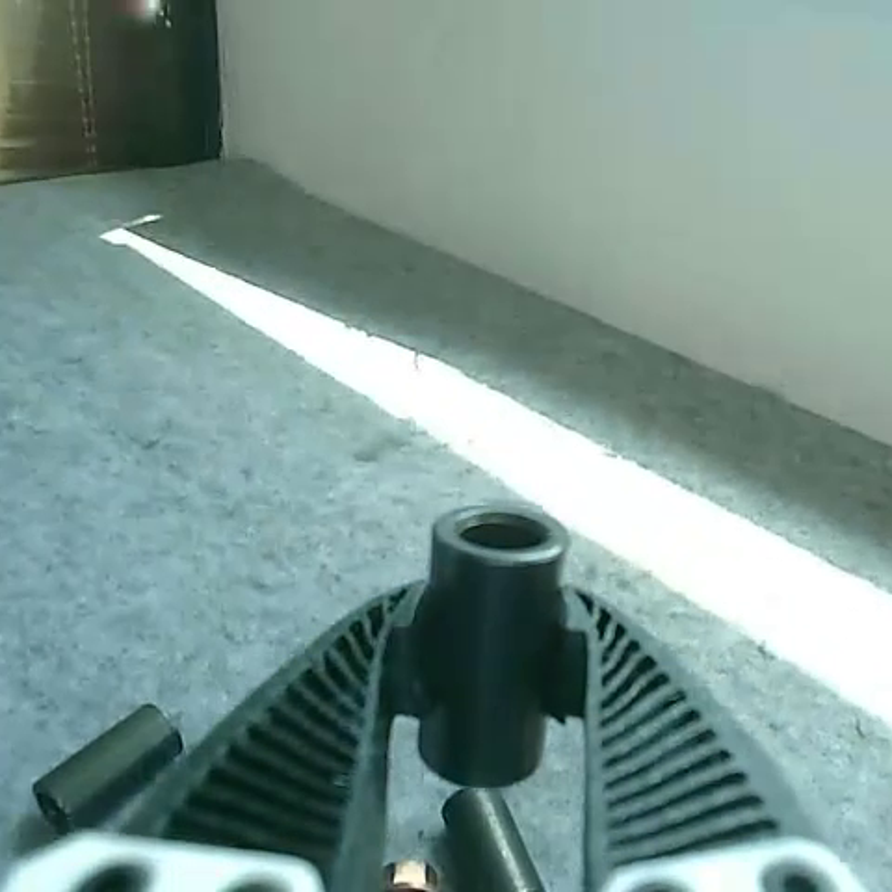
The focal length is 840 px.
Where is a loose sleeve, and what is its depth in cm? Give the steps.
Pixel: (106, 766)
Edges: (89, 744), (128, 798)
Size in the image = √((128 - 89)² + (798 - 744)²) = 67 px
True size ≈ 1.8 cm
Depth = focal length × true size / size in the image = 840 × 1.8 / 67 = 22.6 cm
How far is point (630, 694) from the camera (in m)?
0.099
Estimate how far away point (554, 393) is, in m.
0.461
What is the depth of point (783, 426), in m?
0.467
